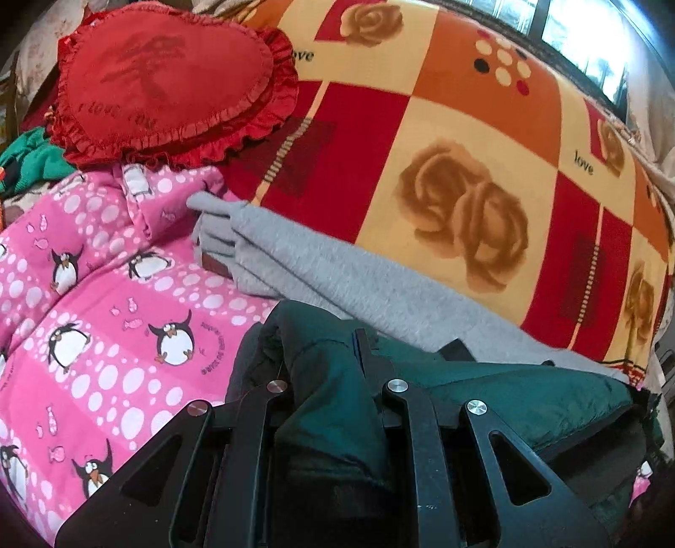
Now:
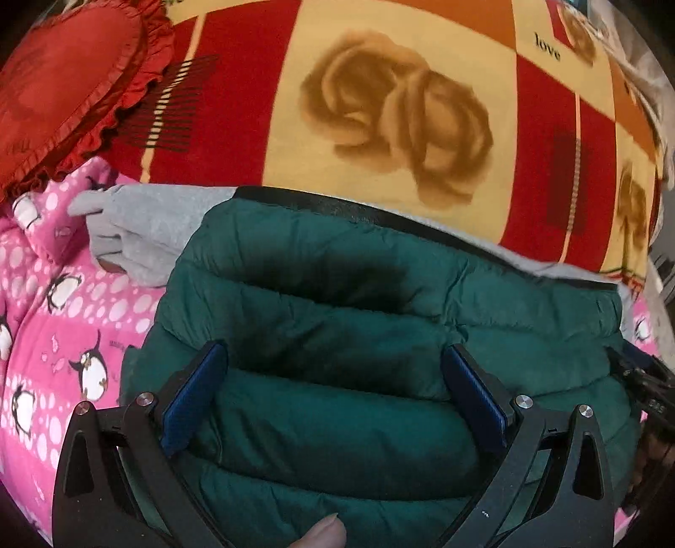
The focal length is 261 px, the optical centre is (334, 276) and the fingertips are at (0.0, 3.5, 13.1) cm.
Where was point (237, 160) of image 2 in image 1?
[339, 218]
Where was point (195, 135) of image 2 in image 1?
[307, 186]
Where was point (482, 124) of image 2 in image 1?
[522, 230]
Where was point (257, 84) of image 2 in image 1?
[366, 162]
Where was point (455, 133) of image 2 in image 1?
[501, 235]
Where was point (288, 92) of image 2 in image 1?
[389, 176]
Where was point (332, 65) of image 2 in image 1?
[425, 164]
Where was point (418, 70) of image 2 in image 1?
[483, 181]
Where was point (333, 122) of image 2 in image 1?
[417, 209]
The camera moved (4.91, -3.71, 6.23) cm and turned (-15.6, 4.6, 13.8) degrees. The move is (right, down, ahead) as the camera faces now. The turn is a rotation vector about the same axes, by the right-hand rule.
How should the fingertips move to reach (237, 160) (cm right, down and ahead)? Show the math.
Match in image 1: (339, 218)
Lens distortion: too large to triangulate
Estimated depth ≈ 22.2 cm
Right of the camera ≈ -9.4 cm
Down from the camera ≈ -11.2 cm
Offset = (right, down, depth) − fingertips = (-9.4, -11.2, 22.2) − (0.0, 3.5, 13.1) = (-9.4, -14.7, 9.1) cm
Between the fingers? no
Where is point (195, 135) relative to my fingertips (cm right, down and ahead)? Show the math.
Match in image 1: (307, 186)
Lens distortion: too large to triangulate
Estimated depth ≈ 20.9 cm
Right of the camera ≈ -14.1 cm
Down from the camera ≈ -14.3 cm
Offset = (right, down, depth) − fingertips = (-14.1, -14.3, 20.9) − (0.0, 3.5, 13.1) = (-14.1, -17.8, 7.8) cm
Between the fingers? no
